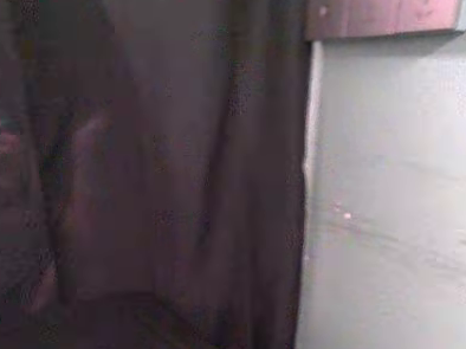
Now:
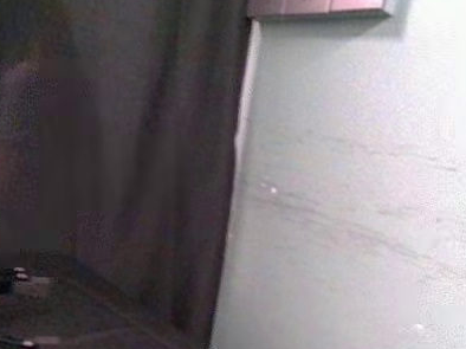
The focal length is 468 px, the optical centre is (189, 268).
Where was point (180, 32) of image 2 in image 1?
[238, 68]
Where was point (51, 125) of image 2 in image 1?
[122, 176]
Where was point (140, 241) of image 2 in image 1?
[216, 272]
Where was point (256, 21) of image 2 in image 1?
[316, 42]
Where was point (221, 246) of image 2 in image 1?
[297, 272]
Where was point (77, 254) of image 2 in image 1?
[158, 290]
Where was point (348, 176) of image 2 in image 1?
[426, 204]
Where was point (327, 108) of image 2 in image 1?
[399, 131]
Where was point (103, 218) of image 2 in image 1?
[179, 254]
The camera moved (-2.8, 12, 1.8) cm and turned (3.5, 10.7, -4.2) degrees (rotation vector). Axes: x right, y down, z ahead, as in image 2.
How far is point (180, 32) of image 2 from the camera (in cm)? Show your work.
Match in image 1: (238, 68)
Lens distortion: small
Without the rotation = (238, 68) rotated by (-3.5, -10.7, 4.2) degrees = (163, 103)
Disparity in y = 103 − 32 = 71 px
Pixels from centre = 103 − 268 = -165 px
Depth = (focal length × move down − pixels from centre × move ahead) / disparity = (468 × 12 − (-165) × 1.8) / 71 = (5616 − (-297)) / 71 = 5913 / 71 = 83.3 cm
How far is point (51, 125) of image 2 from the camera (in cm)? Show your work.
Match in image 1: (122, 176)
Lens distortion: small
Without the rotation = (122, 176) rotated by (-3.5, -10.7, 4.2) degrees = (37, 194)
Disparity in y = 194 − 125 = 69 px
Pixels from centre = 194 − 268 = -74 px
Depth = (focal length × move down − pixels from centre × move ahead) / disparity = (468 × 12 − (-74) × 1.8) / 69 = (5616 − (-133.2)) / 69 = 5749.2 / 69 = 83.3 cm
